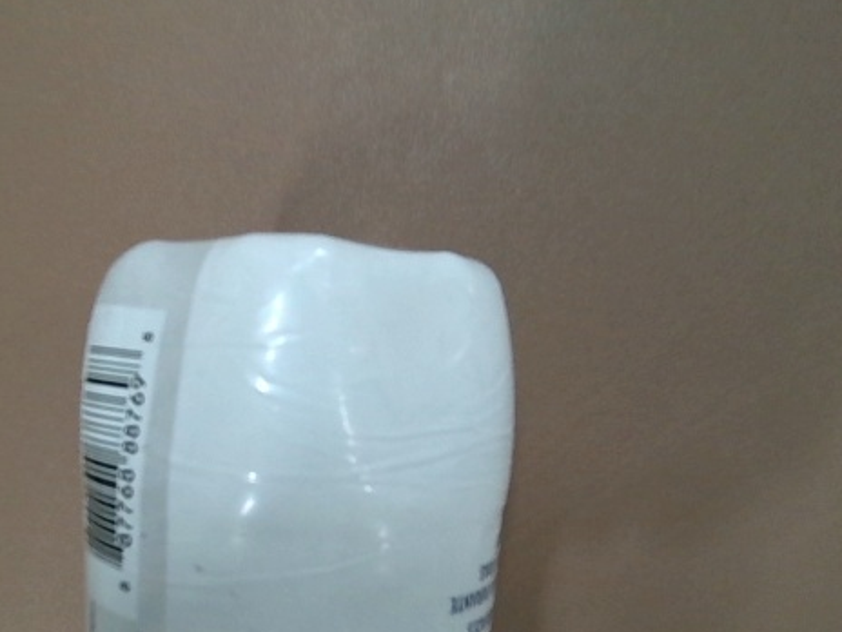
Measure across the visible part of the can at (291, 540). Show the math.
True span ~ 6.5 cm
Edges: (88, 540), (498, 540)
Span in pixels = 498 - 88 = 410 px
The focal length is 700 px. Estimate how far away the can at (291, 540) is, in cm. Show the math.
Distance = focal length * true span / span in pixels = 700 * 6.5 / 410 = 11.1 cm
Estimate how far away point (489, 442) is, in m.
0.113
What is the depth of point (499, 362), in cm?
11.6
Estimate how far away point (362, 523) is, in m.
0.105
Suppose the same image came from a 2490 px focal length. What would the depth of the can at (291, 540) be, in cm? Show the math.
Distance = focal length * true span / span in pixels = 2490 * 6.5 / 410 = 39.5 cm
